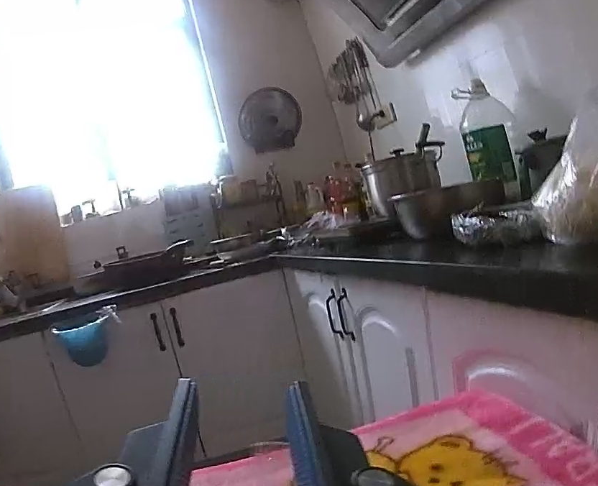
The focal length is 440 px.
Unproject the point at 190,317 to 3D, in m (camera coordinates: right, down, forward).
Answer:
(-0.343, 0.234, 1.355)

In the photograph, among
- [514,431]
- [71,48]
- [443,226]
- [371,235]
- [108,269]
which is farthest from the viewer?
[71,48]

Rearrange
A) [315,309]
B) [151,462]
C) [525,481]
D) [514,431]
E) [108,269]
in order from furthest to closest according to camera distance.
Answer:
[108,269]
[315,309]
[514,431]
[525,481]
[151,462]

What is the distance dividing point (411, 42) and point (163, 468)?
1.432 metres

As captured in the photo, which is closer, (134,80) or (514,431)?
(514,431)

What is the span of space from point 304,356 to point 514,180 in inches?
34.55

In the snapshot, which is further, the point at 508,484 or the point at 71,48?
the point at 71,48

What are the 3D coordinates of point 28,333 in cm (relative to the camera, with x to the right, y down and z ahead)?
(-86.4, 27.7, 120.5)

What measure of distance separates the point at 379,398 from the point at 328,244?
0.420 m

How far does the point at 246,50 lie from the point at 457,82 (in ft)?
3.785

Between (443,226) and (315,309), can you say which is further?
(315,309)

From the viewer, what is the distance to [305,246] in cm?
142.4

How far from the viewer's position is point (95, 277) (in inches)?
62.28

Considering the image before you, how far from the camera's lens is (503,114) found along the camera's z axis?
38.95 inches

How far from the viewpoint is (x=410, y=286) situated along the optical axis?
706mm

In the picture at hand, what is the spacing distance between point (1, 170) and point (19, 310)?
2.415ft

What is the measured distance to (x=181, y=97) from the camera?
1.994 metres

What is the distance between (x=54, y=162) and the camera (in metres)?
1.834

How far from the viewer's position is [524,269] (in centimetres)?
41.4

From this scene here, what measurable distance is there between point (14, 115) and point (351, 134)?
1632 mm

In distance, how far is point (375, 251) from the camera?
33.74 inches

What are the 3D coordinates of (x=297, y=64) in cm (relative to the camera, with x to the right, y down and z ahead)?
(1.0, -88.0, 205.4)

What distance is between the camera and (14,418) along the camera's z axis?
1168 mm
